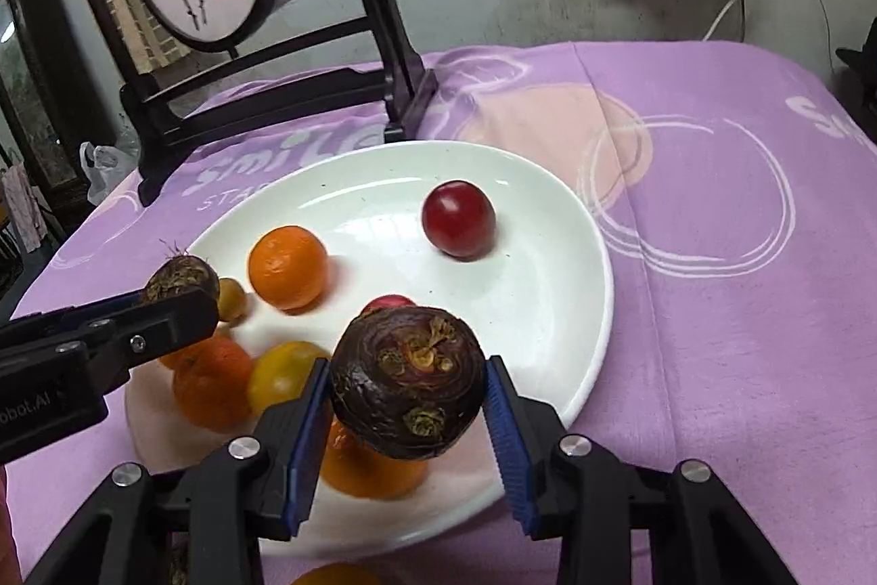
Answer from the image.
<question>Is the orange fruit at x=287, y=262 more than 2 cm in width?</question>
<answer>Yes</answer>
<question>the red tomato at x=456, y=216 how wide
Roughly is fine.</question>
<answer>Approx. 4 cm</answer>
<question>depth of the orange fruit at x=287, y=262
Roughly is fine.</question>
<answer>Approx. 21 cm</answer>
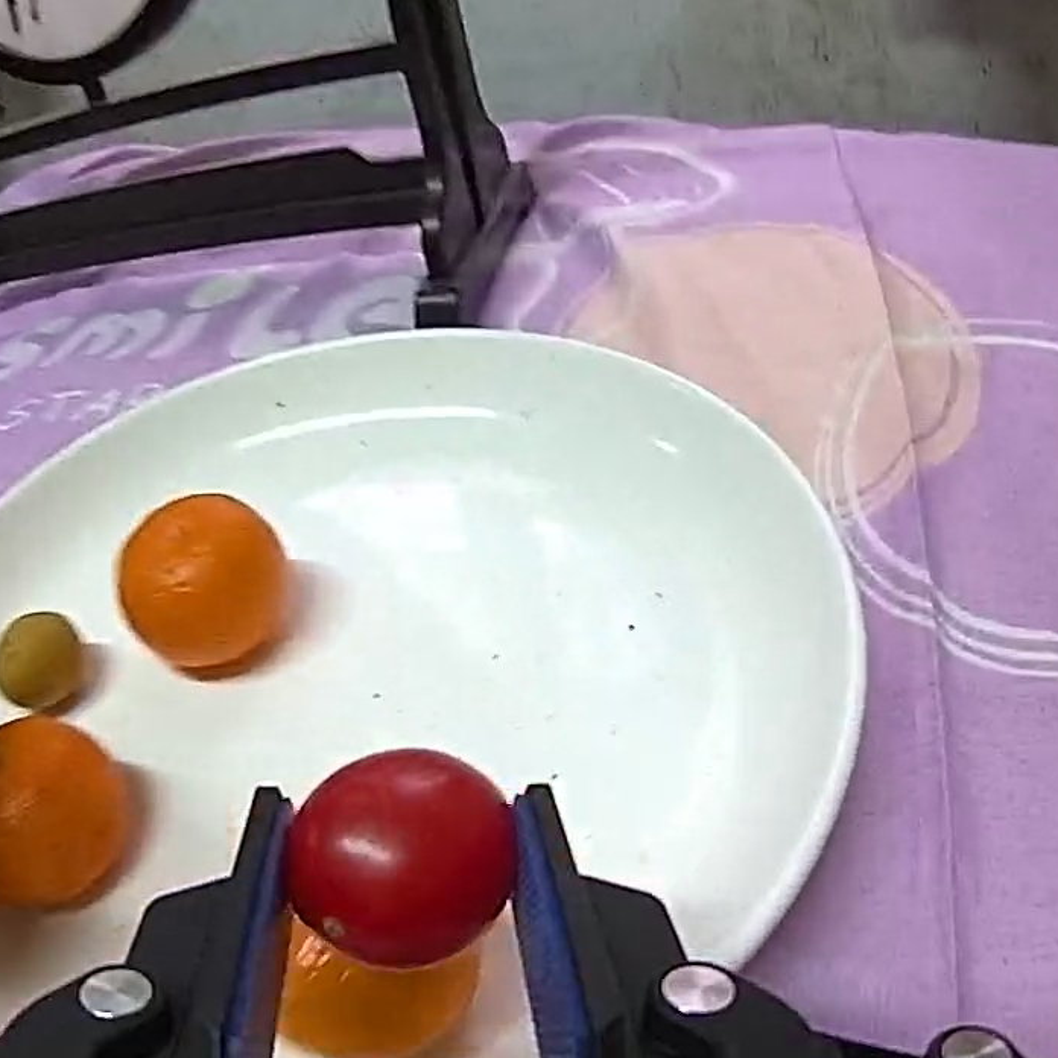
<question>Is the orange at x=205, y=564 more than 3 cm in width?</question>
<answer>Yes</answer>
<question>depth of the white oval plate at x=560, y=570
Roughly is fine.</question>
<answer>Approx. 25 cm</answer>
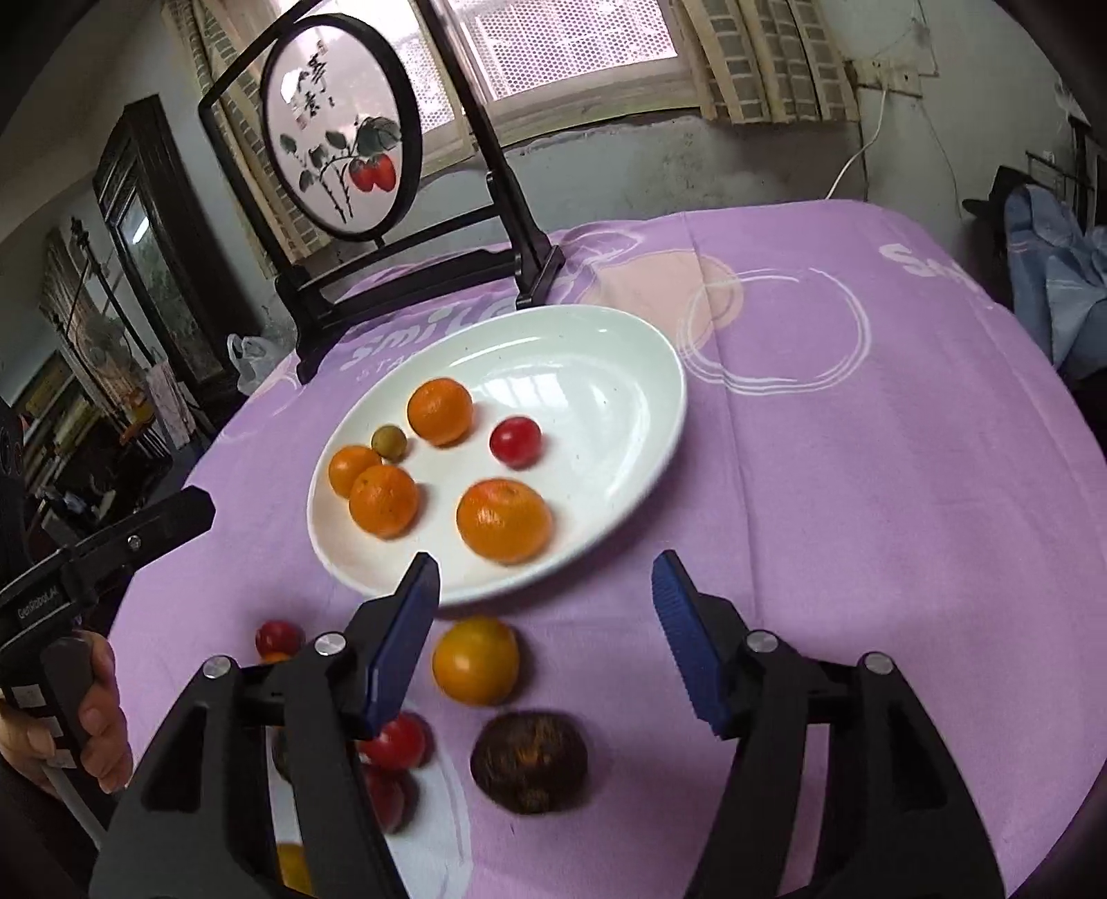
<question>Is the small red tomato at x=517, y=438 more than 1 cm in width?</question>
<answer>Yes</answer>
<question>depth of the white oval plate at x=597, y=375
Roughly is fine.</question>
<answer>Approx. 29 cm</answer>
